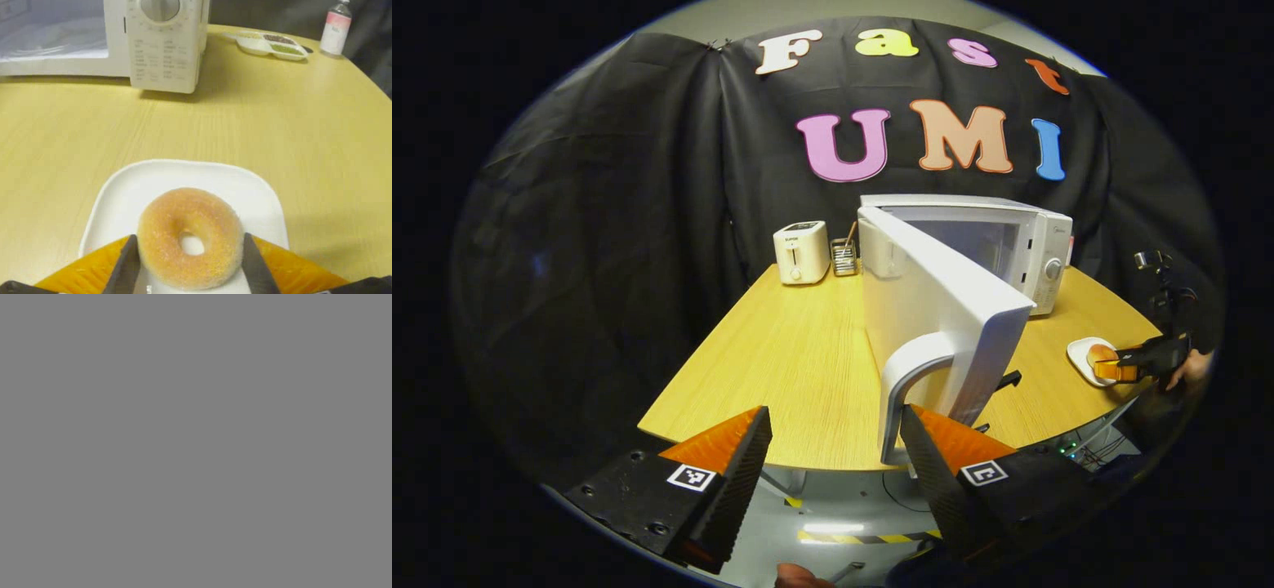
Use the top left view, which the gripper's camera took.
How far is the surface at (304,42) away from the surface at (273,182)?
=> roughly 597 mm
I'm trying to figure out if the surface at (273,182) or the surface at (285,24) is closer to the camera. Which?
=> It looks like the surface at (273,182) is nearer.
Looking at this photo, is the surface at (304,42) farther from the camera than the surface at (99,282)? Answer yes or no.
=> yes
